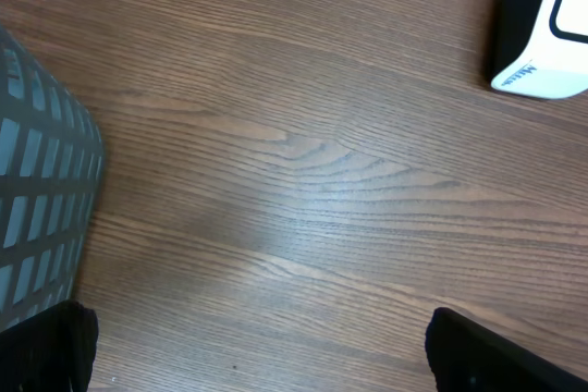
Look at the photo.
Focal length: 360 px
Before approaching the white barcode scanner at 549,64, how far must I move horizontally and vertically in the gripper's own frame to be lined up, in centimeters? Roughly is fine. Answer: 26 cm right, then 4 cm up.
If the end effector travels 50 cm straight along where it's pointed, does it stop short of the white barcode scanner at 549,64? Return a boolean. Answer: false
